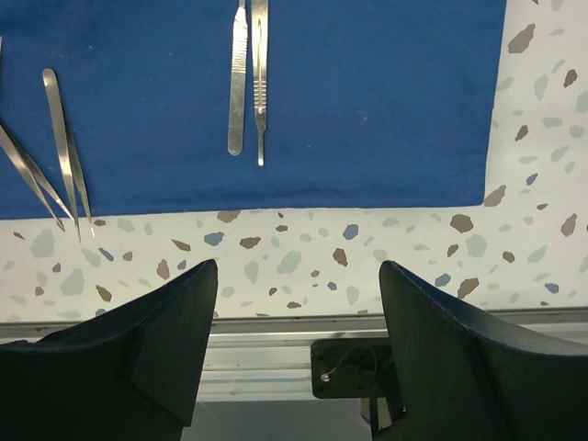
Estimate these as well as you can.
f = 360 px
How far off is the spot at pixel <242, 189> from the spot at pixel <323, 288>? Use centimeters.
12.1 centimeters.
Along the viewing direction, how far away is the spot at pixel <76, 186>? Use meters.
0.294 meters.
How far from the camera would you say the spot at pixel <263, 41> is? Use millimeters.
255 millimeters.
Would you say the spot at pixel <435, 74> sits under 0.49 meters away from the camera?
Yes.
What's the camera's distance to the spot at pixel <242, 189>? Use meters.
0.291 meters.
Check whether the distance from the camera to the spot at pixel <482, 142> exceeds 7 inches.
Yes.
